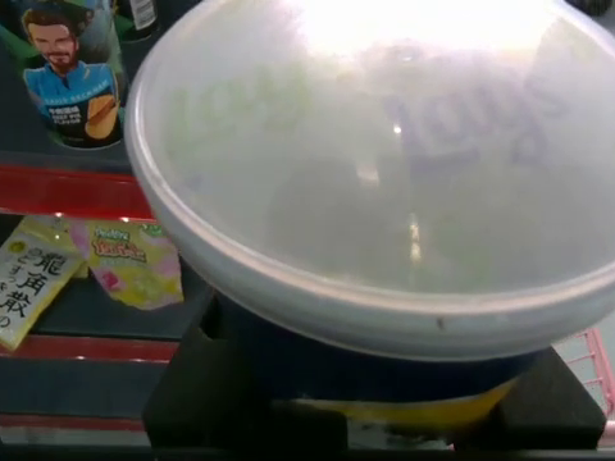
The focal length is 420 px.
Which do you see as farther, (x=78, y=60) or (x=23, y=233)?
(x=23, y=233)

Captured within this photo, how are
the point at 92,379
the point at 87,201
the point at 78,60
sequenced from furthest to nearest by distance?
the point at 92,379 → the point at 87,201 → the point at 78,60

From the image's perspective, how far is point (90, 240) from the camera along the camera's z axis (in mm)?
595

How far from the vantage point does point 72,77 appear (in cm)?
26.6

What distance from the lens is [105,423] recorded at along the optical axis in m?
0.949

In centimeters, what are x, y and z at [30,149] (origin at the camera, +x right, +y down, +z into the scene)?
(-20.3, -6.0, 31.4)

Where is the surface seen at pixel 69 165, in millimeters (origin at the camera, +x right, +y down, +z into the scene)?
(-174, -47, 314)

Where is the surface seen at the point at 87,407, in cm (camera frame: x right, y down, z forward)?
(-48.4, 39.3, 94.2)

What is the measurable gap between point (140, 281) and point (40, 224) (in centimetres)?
23.6

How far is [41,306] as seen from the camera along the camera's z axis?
2.108 feet

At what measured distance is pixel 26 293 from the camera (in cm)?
64.8

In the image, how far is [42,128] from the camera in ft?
1.072

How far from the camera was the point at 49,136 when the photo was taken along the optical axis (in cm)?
32.0

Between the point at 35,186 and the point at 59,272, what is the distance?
41.5 centimetres

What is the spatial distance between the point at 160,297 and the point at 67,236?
20.1 cm

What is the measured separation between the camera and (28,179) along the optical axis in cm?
31.6

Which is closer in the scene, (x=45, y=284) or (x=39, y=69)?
(x=39, y=69)

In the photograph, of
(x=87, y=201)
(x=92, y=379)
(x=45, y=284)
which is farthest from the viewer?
(x=92, y=379)

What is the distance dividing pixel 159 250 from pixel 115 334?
0.182 metres

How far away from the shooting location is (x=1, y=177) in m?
0.314

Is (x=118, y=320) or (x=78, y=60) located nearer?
(x=78, y=60)

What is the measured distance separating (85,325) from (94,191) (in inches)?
16.74

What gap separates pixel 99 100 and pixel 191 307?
1.521ft
